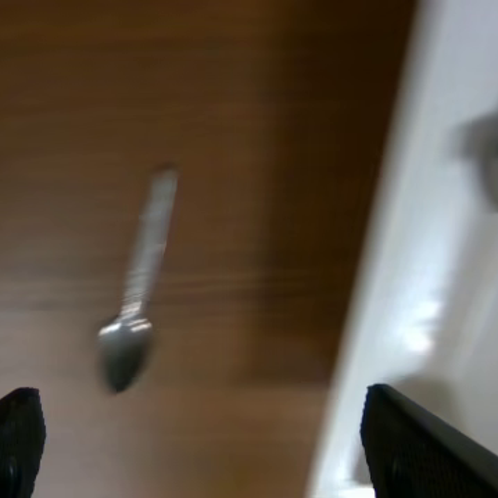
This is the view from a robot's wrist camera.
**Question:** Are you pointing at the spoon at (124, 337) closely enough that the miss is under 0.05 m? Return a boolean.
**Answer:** False

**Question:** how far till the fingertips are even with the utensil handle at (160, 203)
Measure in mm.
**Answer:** ~137 mm

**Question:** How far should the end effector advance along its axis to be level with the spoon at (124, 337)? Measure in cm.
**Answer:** ~14.1 cm

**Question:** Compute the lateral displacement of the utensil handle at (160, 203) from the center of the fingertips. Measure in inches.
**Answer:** Left: 0.9 in

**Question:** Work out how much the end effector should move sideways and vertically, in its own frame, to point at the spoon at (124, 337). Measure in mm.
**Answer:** Left: 48 mm and down: 88 mm

